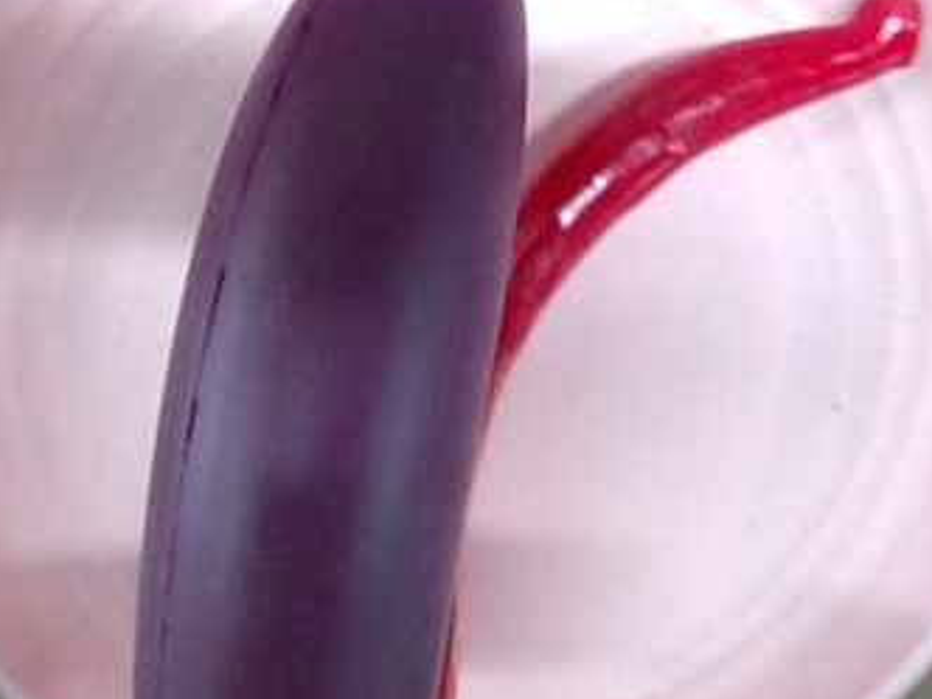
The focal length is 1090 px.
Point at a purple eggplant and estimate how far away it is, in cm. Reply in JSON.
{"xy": [346, 279], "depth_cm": 11.1}
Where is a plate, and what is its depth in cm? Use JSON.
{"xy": [776, 428], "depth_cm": 20.3}
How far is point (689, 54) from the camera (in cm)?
17.9
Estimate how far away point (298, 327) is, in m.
0.112
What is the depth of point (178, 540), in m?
0.121
